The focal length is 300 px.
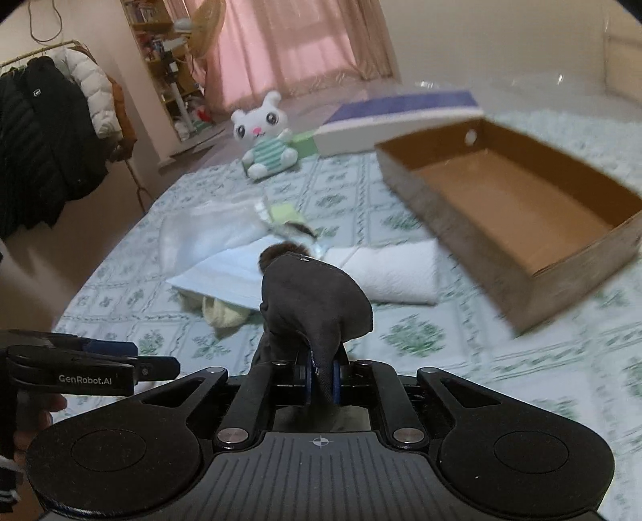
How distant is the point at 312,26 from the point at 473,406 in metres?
2.27

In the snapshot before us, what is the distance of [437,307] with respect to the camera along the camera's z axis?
9.82 inches

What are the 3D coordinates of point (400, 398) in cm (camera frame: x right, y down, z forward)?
(2.1, 3.2, 7.2)

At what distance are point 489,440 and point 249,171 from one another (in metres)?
0.64

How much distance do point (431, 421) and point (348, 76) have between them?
2215 mm

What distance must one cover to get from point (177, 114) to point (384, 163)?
1881 millimetres

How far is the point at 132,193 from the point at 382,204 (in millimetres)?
1598

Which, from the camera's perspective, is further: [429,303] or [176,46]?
[176,46]

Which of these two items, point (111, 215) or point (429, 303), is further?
point (111, 215)

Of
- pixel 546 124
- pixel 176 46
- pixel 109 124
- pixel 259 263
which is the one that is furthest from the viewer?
pixel 176 46

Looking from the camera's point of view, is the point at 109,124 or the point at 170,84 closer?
the point at 109,124

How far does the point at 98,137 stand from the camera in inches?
31.89

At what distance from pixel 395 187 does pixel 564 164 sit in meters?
0.25

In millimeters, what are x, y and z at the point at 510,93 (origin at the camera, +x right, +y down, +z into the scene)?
(651, -628, 730)

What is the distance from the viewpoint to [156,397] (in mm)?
69

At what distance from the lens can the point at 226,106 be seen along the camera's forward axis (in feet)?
6.46

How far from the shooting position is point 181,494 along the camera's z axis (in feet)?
0.12

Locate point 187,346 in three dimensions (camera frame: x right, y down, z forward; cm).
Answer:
(-14.5, 7.7, 30.0)

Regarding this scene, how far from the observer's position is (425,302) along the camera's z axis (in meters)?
0.25

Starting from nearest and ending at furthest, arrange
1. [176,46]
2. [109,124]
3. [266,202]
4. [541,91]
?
1. [266,202]
2. [541,91]
3. [109,124]
4. [176,46]

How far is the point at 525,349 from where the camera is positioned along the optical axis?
18.7cm

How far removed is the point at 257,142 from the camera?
582 millimetres

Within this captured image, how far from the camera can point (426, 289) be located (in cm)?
24.8
